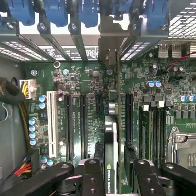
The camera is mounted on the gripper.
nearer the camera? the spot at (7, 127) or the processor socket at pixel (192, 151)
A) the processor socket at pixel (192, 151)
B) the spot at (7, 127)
B)
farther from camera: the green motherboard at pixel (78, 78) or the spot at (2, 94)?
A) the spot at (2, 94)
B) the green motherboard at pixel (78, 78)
B)
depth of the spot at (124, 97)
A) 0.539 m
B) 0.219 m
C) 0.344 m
B)
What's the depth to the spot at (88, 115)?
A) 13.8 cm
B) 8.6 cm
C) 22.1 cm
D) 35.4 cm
C)
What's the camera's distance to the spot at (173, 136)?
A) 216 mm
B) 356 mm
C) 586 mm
A)
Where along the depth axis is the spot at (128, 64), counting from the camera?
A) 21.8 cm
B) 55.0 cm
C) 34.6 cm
A)
